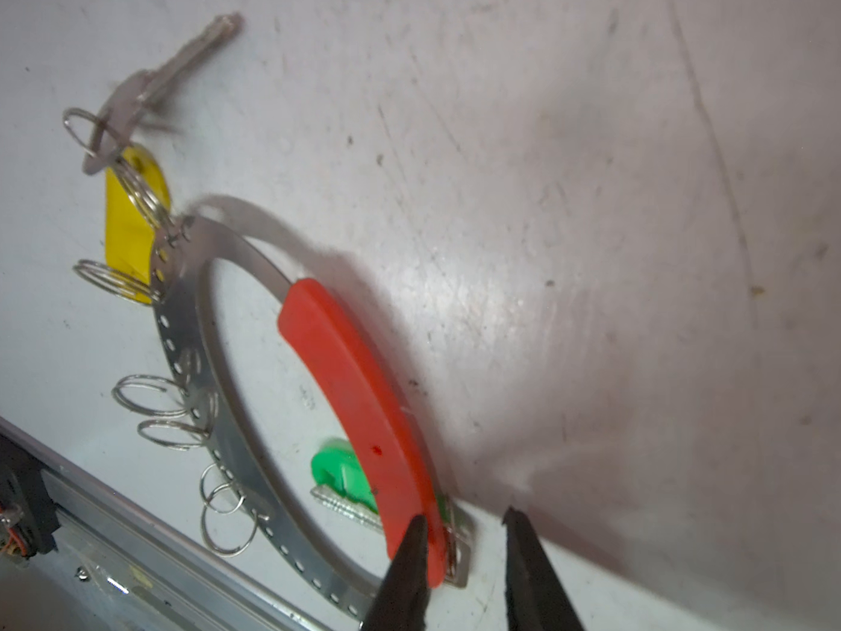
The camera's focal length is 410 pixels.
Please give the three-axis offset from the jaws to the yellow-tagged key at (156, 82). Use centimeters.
Head 7.0cm left, 8.9cm up and 4.8cm forward.
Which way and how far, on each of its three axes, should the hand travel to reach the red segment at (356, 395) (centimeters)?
Estimate: 2.3cm left, 2.7cm up and 1.5cm forward.
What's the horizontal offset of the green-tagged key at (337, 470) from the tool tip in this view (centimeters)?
Probably 3.5cm left.
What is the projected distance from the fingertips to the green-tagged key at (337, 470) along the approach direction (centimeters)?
Close to 2.6cm.
